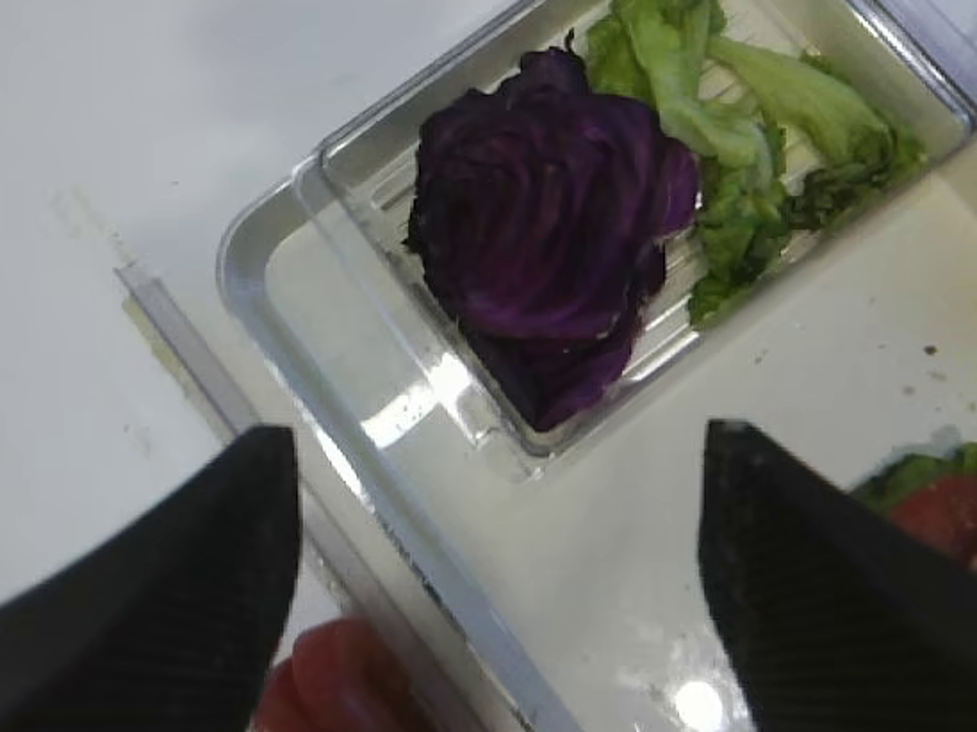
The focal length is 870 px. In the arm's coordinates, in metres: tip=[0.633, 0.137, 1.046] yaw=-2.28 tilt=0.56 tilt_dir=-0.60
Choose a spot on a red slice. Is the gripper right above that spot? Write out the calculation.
Red slice: pixel (965, 512)
Going straight down, the gripper lands at: (531, 456)
Gap right in the picture ≈ 0.143 m
Gap up in the picture ≈ -0.019 m
Picture right, in the arm's axes = (cos(yaw), sin(yaw)) = (cos(-2.28), sin(-2.28)) = (-0.651, -0.759)
Picture up, in the arm's axes = (-sin(yaw), cos(yaw)) = (0.759, -0.651)
Move = gap right × picture right + gap up × picture up = 0.143 × (-0.651, -0.759) + (-0.019) × (0.759, -0.651) = (-0.108, -0.096) m
Goal = tip + move = (0.633, 0.137) + (-0.108, -0.096) = (0.525, 0.041) m
Distance to move = √((-0.108)² + (-0.096)²) = 0.144 m
Lined up (within 0.02 m)? 0.144 ≥ 0.02, so no
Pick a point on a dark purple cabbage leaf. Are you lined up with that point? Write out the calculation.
Dark purple cabbage leaf: pixel (553, 186)
Going straight down, the gripper lands at: (531, 456)
Gap right in the picture ≈ 0.010 m
Gap up in the picture ≈ 0.091 m
Picture right, in the arm's axes = (cos(yaw), sin(yaw)) = (cos(-2.28), sin(-2.28)) = (-0.651, -0.759)
Picture up, in the arm's axes = (-sin(yaw), cos(yaw)) = (0.759, -0.651)
Move = gap right × picture right + gap up × picture up = 0.010 × (-0.651, -0.759) + 0.091 × (0.759, -0.651) = (0.063, -0.067) m
Goal = tip + move = (0.633, 0.137) + (0.063, -0.067) = (0.696, 0.070) m
Distance to move = √(0.063² + (-0.067)²) = 0.092 m
Lined up (within 0.02 m)? 0.092 ≥ 0.02, so no
